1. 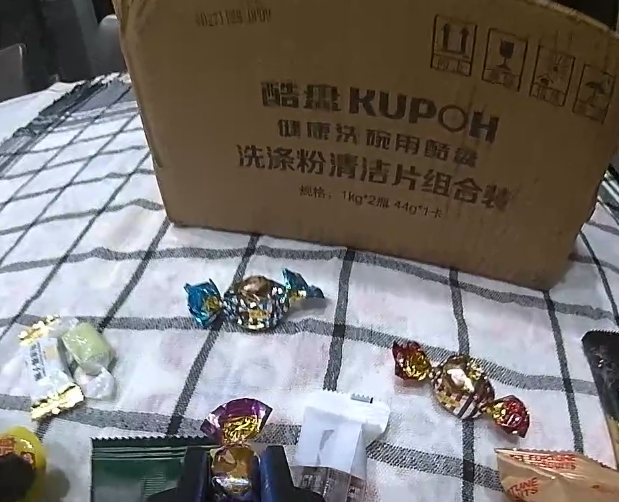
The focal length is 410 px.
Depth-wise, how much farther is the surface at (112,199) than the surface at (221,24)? Around 122 mm deeper.
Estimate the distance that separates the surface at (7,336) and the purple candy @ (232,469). Close to 163 mm.
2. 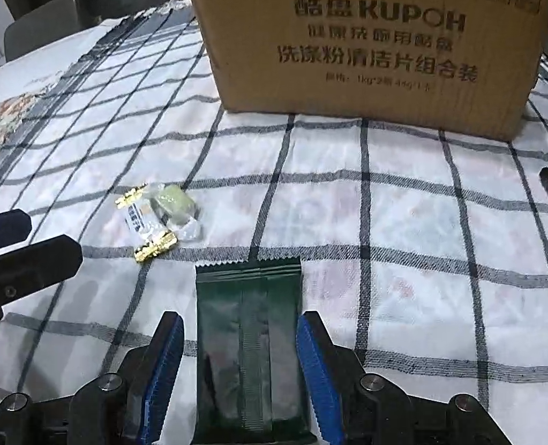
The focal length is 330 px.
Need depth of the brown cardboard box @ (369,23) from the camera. Looks like 165 mm.
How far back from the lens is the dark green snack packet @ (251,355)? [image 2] About 134 mm.
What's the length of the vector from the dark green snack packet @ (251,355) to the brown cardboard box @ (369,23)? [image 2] My estimate is 190 mm.
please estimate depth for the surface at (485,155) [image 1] I'd say 172 mm.
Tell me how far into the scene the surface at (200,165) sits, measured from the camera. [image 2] That's 222 mm.
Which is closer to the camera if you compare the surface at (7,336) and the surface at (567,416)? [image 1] Going with the surface at (567,416).
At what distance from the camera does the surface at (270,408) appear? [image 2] The surface at (270,408) sits about 119 mm away.
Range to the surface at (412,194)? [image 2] It's about 186 mm away.
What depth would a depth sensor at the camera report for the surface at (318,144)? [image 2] Around 220 mm.
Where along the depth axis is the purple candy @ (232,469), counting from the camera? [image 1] That's 104 mm.
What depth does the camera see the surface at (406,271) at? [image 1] Somewhere near 220 mm.
